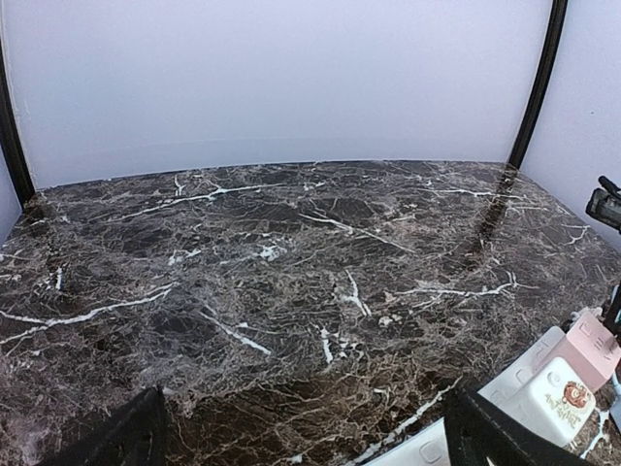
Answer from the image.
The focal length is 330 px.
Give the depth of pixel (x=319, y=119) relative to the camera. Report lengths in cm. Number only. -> 60.6
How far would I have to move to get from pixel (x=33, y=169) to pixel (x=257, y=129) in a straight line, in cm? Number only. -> 44.7
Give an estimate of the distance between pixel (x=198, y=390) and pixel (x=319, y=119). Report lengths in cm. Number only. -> 51.1
